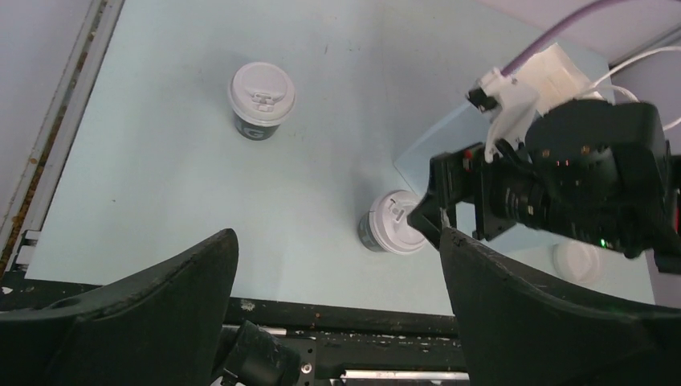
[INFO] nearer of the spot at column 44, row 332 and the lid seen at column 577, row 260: The spot at column 44, row 332
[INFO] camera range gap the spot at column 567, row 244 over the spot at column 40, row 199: 24.4 centimetres
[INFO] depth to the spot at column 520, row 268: 9.7 centimetres
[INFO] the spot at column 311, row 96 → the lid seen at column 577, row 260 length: 59.0 centimetres
